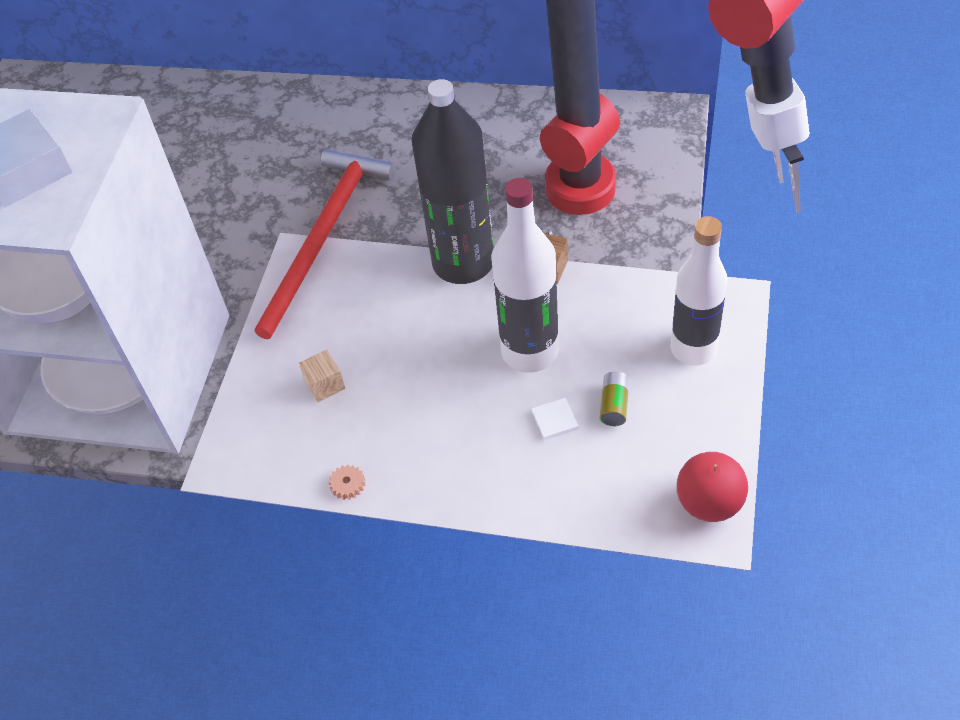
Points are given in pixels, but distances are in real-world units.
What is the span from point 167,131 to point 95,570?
3.253ft

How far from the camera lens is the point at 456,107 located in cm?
141.7

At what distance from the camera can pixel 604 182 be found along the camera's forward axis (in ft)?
5.48

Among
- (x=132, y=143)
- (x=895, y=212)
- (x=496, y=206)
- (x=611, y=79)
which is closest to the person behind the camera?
(x=132, y=143)

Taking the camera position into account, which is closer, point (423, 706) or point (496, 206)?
point (496, 206)

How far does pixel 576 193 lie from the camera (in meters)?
1.66

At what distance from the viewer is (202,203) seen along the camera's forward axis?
175.5cm

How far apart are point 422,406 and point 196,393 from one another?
0.973 ft

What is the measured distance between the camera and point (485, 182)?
1512mm

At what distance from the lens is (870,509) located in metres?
2.34

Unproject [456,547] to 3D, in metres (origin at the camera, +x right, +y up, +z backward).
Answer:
(-0.047, -0.374, -2.358)

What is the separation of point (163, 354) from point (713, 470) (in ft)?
2.18

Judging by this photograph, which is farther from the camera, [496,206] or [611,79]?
[611,79]

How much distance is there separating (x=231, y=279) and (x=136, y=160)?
37.2 cm

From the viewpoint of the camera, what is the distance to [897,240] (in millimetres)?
2737

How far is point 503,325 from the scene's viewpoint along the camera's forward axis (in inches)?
57.92

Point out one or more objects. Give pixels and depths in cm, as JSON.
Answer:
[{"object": "gear", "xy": [349, 487], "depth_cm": 143.4}, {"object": "bottle", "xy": [453, 188], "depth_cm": 147.3}]

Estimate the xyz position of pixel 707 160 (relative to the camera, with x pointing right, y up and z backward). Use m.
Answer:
(0.370, 0.325, -1.922)
